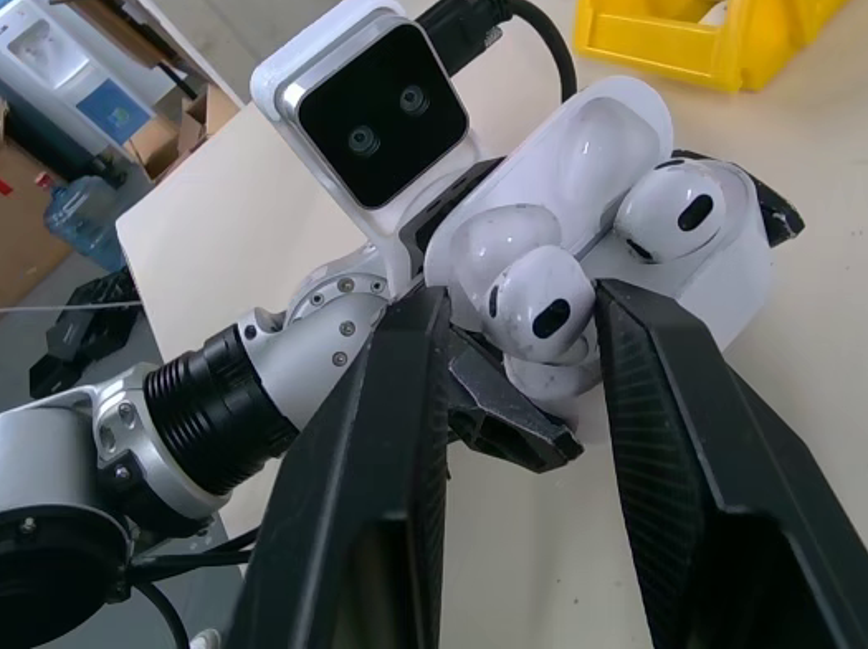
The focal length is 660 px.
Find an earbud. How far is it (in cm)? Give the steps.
Position in the image: (673, 212)
Opposite edges: (629, 245), (715, 178)
Span in the image = √((715 − 629)² + (245 − 178)²) = 109 px
Actual span ≈ 1.8 cm
Depth = focal length × actual span / span in the image = 660 × 1.8 / 109 = 10.9 cm
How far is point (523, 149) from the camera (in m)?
0.12
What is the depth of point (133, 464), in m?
0.22
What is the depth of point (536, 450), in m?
0.11
